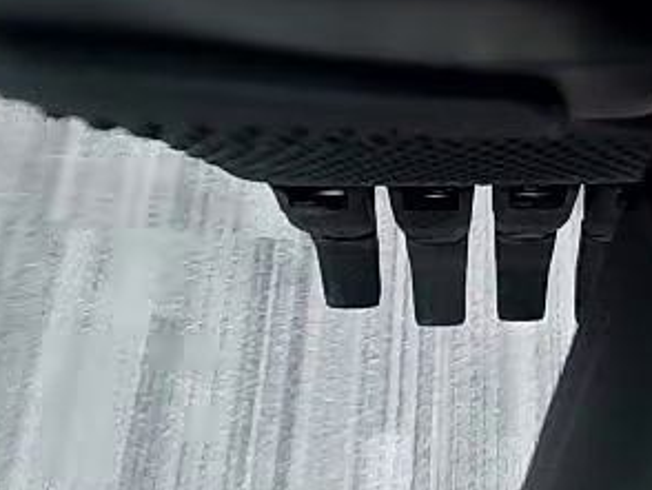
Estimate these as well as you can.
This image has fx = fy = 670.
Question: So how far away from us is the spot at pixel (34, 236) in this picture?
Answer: 715 mm

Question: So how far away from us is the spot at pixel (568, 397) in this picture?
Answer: 70 mm

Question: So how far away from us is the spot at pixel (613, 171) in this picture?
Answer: 79 mm

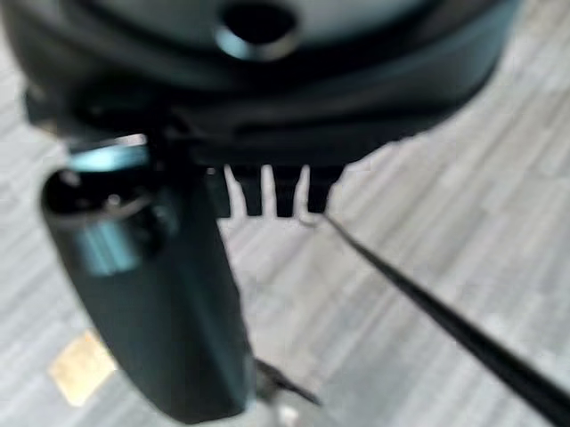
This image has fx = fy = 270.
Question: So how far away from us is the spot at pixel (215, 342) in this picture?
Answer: 63 mm

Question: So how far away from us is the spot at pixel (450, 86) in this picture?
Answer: 50 mm

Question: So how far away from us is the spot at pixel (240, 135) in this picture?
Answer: 58 mm

